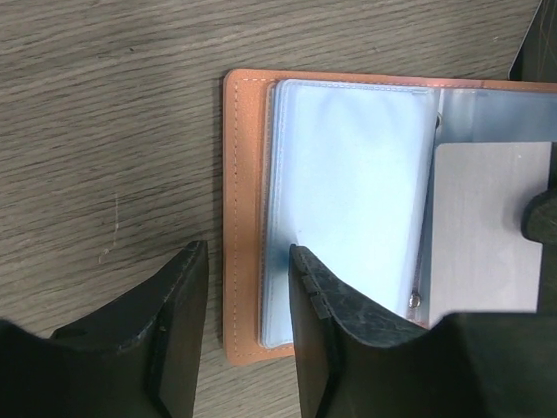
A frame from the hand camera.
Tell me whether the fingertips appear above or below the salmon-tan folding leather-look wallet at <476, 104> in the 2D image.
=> In the 2D image, the fingertips are below the salmon-tan folding leather-look wallet at <476, 104>.
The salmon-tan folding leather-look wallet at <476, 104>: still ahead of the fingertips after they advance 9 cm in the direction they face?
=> Nope.
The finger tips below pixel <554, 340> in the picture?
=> Nope.
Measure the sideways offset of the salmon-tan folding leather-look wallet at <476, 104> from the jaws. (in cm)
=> About 8.9 cm to the right.
